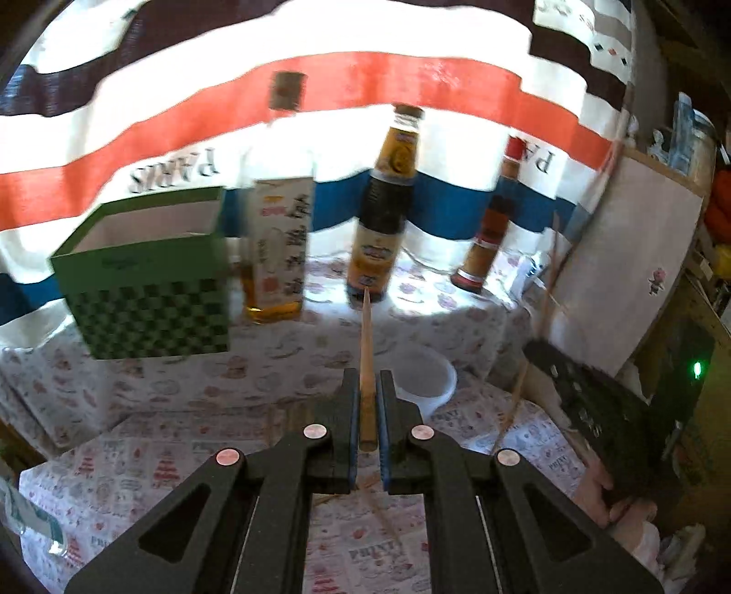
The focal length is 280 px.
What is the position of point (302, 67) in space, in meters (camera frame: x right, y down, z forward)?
(-0.055, -0.215, 0.182)

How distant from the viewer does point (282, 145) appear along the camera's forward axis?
0.672 feet

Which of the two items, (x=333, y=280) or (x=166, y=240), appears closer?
(x=166, y=240)

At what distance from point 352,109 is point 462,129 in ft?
0.363

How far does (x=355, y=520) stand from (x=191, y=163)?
443mm

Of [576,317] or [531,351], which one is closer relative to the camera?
[531,351]

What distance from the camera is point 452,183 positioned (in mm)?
263

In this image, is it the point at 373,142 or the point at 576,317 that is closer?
the point at 373,142

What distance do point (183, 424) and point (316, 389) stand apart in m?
0.206

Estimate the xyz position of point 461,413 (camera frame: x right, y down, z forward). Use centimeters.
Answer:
(16.1, 17.8, 41.8)

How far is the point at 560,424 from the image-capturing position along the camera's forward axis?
1.349 ft

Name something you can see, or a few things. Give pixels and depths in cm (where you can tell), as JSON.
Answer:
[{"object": "clear bottle", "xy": [279, 247]}, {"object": "red-capped bottle", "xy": [494, 228], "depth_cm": 37.7}, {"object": "dark sauce bottle", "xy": [381, 215], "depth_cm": 29.8}, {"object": "patterned table cover", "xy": [137, 457]}, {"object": "light wooden chopstick", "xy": [367, 347]}, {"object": "green checkered box", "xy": [146, 283], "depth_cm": 18.1}]

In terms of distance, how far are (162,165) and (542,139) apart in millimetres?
486

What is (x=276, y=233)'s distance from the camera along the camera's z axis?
24.2 cm

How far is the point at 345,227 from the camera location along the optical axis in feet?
1.096

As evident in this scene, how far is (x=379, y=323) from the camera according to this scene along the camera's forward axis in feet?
1.142

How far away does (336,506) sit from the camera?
10.80 inches

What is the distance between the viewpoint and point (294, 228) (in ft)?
0.824
